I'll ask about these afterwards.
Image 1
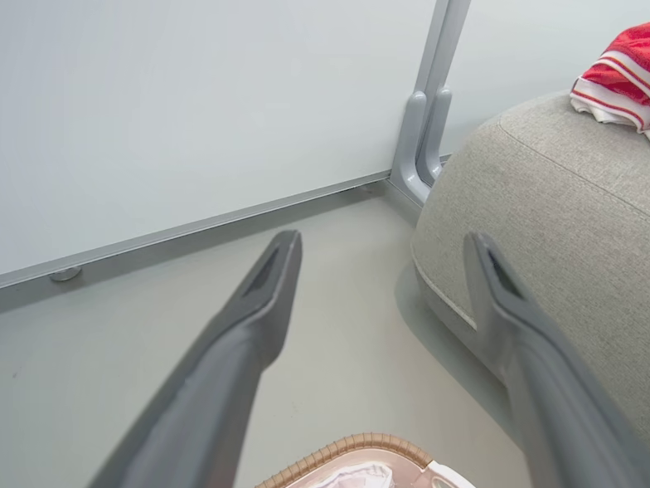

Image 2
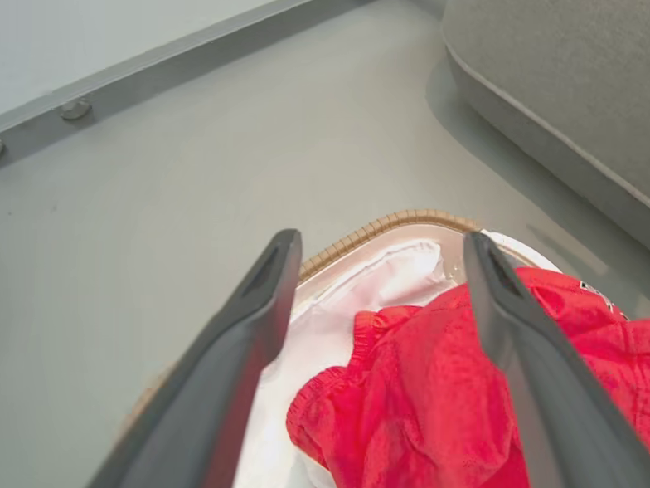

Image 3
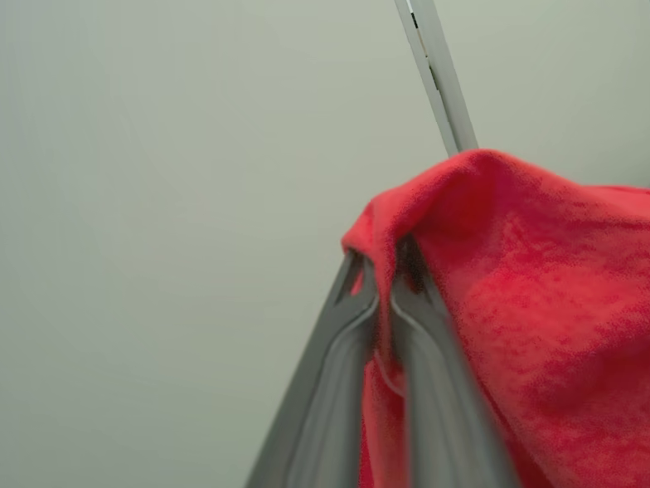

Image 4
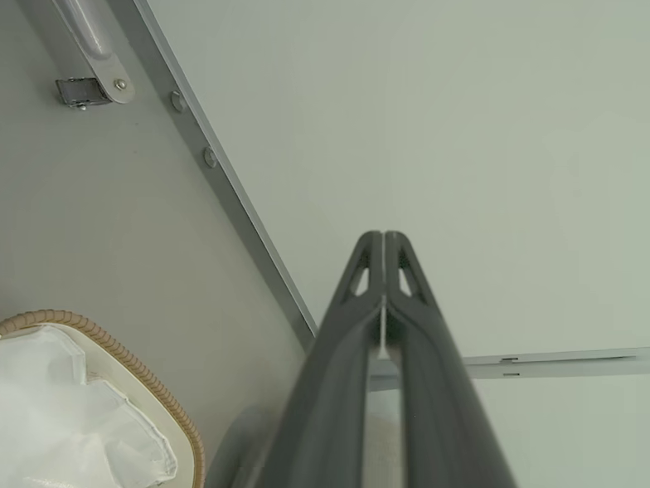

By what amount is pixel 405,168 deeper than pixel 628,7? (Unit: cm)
22.1 cm
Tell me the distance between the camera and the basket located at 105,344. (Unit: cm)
40.5 cm
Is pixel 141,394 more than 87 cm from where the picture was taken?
No
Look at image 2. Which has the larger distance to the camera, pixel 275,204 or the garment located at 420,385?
Pixel 275,204
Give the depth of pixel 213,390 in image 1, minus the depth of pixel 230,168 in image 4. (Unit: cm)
-65.4 cm
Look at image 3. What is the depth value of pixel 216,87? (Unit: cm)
49.4 cm
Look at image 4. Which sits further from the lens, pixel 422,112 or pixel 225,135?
Pixel 225,135
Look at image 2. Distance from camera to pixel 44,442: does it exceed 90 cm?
No
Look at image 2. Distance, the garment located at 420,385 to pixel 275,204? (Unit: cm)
29.6 cm
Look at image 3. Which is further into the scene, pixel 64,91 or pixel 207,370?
Pixel 207,370
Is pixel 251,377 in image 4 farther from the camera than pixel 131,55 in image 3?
Yes
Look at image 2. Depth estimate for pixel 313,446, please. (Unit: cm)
28.3 cm
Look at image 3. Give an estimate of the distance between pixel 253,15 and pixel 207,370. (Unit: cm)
45.2 cm
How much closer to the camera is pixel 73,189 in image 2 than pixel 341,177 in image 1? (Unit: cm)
20.7 cm
